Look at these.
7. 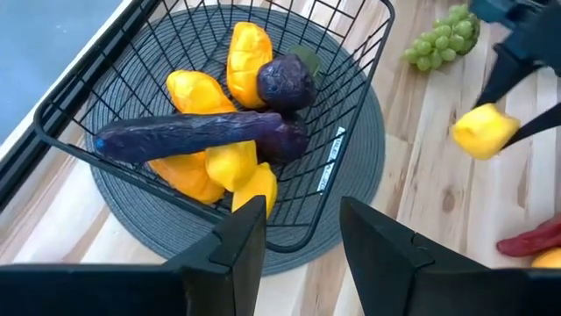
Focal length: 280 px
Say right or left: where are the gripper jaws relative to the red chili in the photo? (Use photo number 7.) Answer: left
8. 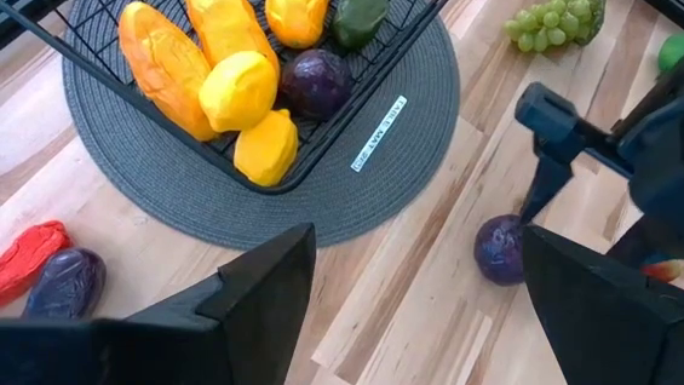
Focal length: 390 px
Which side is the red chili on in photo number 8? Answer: left
